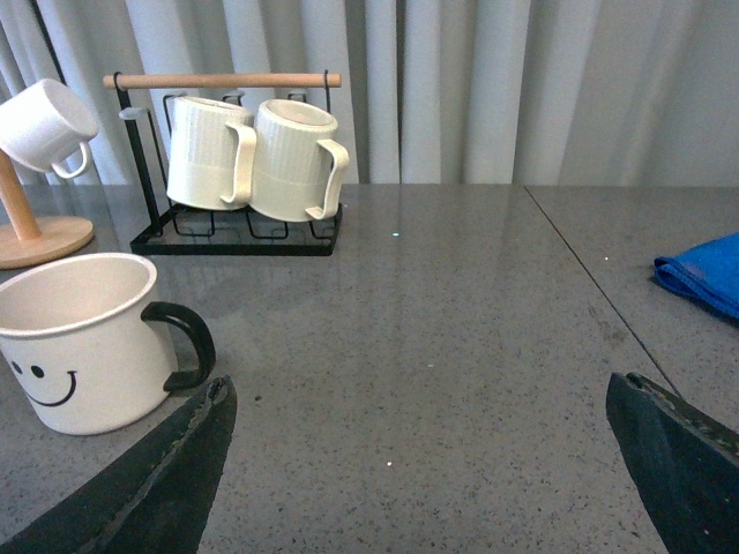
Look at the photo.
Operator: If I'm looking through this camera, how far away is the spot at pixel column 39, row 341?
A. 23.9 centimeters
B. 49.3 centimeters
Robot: A
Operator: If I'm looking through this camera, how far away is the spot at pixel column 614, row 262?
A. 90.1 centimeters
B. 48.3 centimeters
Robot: B
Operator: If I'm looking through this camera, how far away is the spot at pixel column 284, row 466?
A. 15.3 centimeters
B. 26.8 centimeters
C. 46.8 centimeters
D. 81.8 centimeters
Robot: B
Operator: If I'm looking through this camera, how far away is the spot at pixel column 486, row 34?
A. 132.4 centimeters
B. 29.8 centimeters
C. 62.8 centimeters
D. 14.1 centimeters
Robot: C
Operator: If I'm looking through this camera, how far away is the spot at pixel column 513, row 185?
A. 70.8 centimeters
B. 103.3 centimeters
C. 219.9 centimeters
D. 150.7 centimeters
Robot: A
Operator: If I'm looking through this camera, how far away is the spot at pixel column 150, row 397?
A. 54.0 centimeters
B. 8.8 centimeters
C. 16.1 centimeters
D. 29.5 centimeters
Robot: D
